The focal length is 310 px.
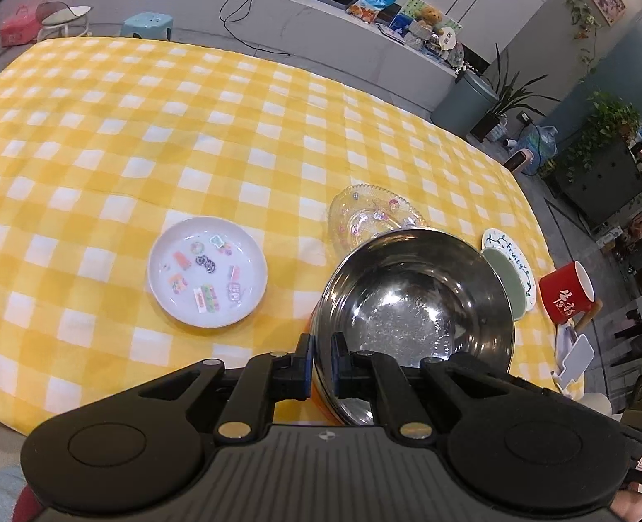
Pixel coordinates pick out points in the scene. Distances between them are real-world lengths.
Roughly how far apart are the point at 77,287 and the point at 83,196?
9.1 cm

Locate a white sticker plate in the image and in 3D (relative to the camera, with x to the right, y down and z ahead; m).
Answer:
(206, 272), at (-0.092, 0.009, 0.238)

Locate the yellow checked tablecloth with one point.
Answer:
[200,134]

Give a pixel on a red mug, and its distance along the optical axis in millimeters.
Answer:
[566,292], 389 millimeters

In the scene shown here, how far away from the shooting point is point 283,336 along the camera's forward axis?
9.52 inches

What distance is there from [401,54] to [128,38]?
1.471 meters

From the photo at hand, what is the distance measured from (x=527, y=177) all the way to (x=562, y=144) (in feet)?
2.004

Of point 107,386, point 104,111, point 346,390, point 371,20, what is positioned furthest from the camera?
point 371,20

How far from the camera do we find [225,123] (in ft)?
1.095

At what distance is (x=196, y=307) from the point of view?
220 mm

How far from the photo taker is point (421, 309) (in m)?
0.183

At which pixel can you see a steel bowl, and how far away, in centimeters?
(415, 296), 18.3 centimeters

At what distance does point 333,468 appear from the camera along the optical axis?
0.161 feet

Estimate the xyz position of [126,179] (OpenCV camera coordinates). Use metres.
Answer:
(-0.186, -0.078, 0.246)

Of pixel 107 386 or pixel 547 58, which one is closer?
pixel 107 386

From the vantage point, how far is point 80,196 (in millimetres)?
218

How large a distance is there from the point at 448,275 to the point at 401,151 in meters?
0.334

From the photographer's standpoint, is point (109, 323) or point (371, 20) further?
point (371, 20)

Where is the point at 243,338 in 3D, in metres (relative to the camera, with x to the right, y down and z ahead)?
(-0.059, 0.059, 0.228)

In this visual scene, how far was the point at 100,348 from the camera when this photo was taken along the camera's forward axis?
0.575 feet

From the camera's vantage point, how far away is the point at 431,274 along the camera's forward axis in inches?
7.24
